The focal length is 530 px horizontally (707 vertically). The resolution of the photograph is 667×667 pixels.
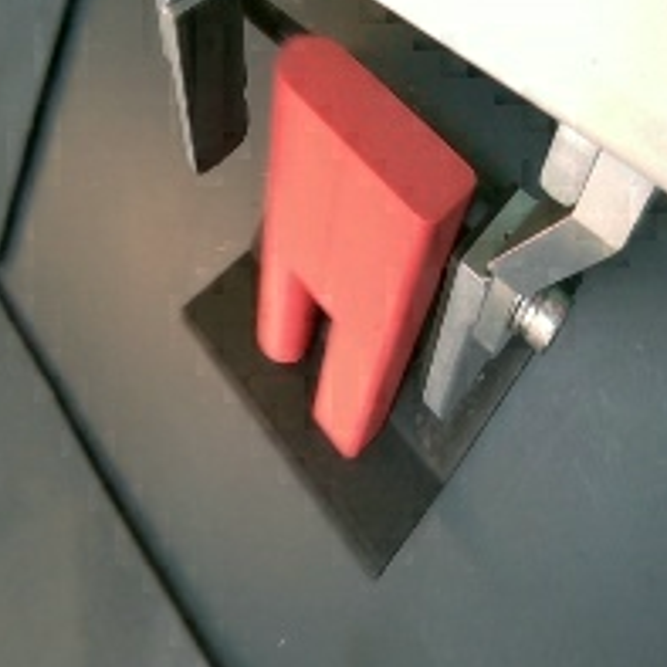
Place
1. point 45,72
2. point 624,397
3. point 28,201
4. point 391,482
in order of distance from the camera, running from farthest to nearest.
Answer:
point 28,201
point 45,72
point 391,482
point 624,397

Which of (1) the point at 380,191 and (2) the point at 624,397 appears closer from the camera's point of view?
(1) the point at 380,191

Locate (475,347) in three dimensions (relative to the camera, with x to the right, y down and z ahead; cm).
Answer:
(3.3, 0.2, 12.5)

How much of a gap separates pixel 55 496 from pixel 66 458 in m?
0.02

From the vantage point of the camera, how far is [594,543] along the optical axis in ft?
0.64

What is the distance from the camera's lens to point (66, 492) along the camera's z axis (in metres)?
0.30

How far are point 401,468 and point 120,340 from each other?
0.18 meters

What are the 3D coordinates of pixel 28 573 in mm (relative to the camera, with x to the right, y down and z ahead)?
(-174, 103, 285)

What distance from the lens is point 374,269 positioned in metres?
0.15

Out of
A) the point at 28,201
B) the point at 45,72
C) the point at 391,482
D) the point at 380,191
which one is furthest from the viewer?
the point at 28,201

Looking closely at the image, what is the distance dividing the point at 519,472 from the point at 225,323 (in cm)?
12.9

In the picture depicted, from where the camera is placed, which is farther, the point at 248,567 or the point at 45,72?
the point at 45,72

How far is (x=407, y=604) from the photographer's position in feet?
0.76

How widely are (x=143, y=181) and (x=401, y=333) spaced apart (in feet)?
0.62

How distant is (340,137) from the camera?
5.48 inches

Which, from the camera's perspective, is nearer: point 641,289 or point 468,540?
point 641,289

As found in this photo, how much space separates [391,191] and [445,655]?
0.16 m

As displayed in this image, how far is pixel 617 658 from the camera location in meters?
0.20

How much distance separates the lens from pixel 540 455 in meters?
0.20

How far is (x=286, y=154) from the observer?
0.16 metres

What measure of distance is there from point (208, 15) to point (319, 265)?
63 millimetres

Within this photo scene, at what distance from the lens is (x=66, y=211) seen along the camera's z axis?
1.046 ft

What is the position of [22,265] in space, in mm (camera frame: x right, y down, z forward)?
(-212, -35, 344)
